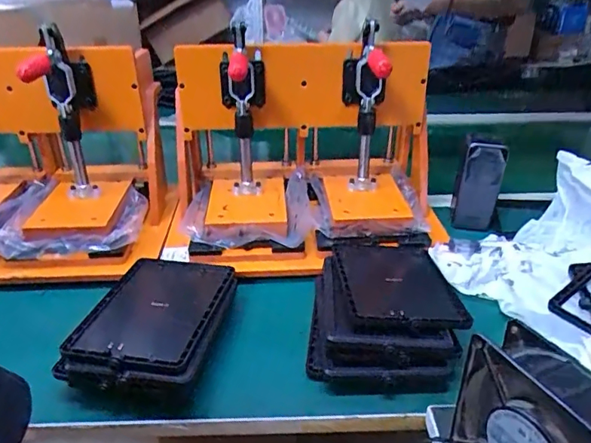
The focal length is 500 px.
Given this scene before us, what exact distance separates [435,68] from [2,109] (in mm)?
1435

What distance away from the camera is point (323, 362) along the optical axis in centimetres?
46.7

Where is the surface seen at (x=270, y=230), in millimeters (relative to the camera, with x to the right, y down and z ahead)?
(-32, 12, 621)

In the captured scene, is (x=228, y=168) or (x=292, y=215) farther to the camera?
(x=228, y=168)

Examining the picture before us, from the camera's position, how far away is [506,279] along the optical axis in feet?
1.916

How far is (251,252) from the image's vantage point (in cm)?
61.9

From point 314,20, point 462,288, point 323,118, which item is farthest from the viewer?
point 314,20

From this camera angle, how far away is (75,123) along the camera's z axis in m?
0.629

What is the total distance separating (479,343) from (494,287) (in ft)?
0.905

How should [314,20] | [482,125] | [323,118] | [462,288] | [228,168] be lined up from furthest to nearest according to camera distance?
1. [314,20]
2. [482,125]
3. [228,168]
4. [323,118]
5. [462,288]

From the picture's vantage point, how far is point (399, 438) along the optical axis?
3.445 ft

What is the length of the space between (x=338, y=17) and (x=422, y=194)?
5.738ft

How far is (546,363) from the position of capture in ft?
1.062

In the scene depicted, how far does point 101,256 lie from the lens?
60.9cm

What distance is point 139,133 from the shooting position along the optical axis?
26.90 inches

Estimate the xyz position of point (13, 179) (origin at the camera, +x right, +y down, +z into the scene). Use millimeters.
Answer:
(-425, -63, 751)

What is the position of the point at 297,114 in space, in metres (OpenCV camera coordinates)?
(0.003, -0.151, 0.706)

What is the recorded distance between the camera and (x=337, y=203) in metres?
0.674

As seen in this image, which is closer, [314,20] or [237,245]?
[237,245]

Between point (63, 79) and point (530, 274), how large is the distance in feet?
1.972

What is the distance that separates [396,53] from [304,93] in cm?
13.1

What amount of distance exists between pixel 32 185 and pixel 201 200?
10.12 inches

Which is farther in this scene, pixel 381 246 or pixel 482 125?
pixel 482 125
